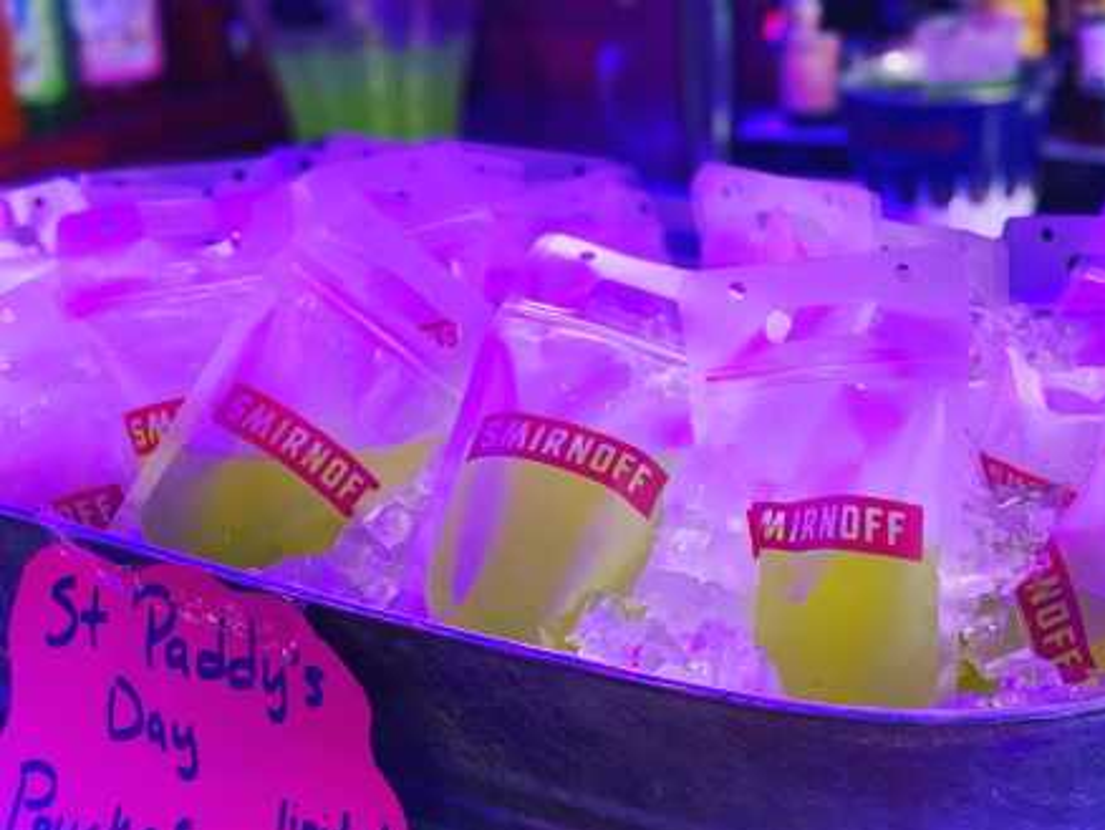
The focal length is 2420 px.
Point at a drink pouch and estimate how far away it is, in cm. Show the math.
Position in the image: (836, 460)
Edges: (821, 263), (861, 702)
Size in the image = sqrt((861 - 821)^2 + (702 - 263)^2) = 441 px
Actual size: about 19.5 cm
Depth = focal length * actual size / size in the image = 2420 * 19.5 / 441 = 107.0 cm
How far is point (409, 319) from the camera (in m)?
1.24
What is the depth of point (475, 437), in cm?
111.9
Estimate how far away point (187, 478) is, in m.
1.18
